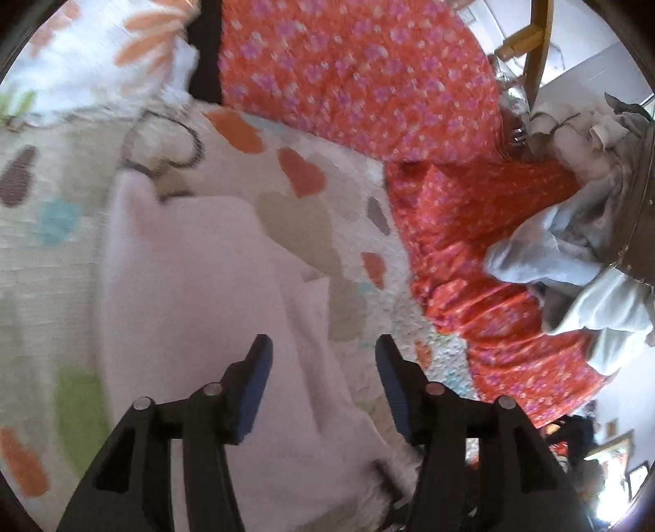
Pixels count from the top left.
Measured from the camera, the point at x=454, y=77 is 0.320 m away.
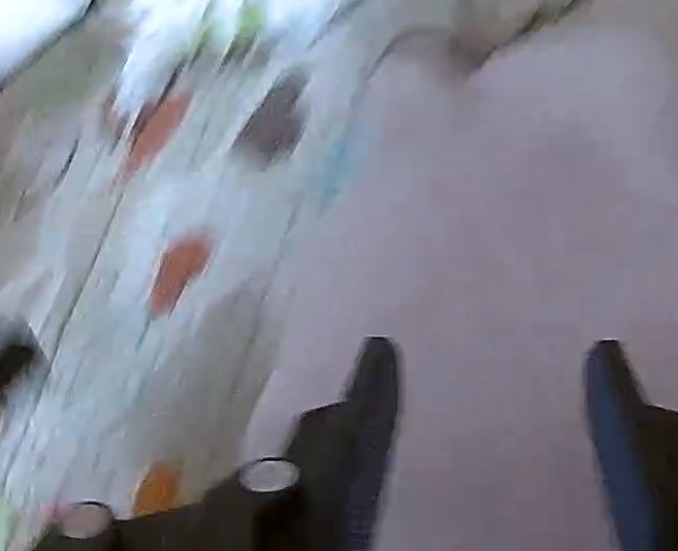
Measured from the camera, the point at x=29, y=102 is 0.740 m away.
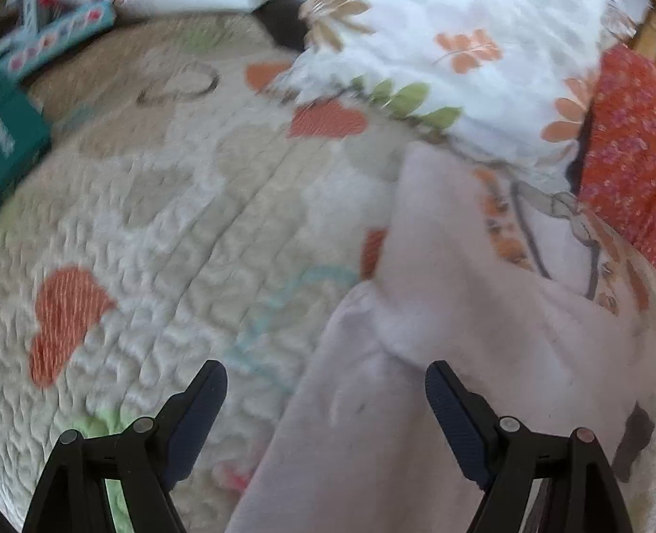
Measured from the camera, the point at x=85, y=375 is 0.120 m away.
